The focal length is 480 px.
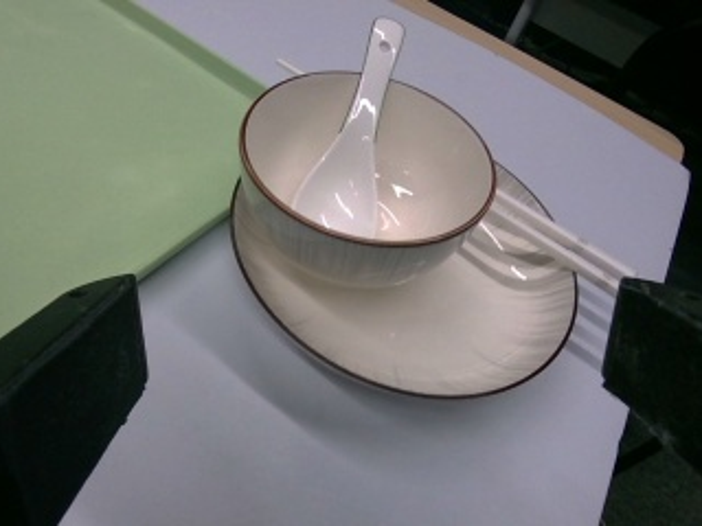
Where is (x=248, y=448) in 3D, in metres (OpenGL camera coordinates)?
(-0.041, -0.075, -0.190)

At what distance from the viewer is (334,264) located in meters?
0.19

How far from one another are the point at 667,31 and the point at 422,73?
314 mm

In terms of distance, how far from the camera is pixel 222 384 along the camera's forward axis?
203 millimetres

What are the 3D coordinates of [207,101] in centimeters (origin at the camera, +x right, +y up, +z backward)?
(-9.5, 10.7, -31.2)

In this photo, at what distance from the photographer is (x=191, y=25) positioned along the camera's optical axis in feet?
1.22

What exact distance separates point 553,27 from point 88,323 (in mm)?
1863

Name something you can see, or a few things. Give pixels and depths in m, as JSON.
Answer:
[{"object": "bowl", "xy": [363, 174], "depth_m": 0.244}]

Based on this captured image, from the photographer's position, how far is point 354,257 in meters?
0.18

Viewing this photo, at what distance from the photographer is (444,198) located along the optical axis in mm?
248

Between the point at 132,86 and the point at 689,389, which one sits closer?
the point at 689,389

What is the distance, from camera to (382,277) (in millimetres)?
194

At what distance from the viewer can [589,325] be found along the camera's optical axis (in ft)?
0.91

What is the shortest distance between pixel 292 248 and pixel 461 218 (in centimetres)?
8.4

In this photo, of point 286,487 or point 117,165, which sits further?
point 117,165

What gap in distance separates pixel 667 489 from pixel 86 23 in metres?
1.20

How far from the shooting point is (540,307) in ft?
0.83

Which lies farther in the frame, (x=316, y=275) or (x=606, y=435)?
(x=606, y=435)
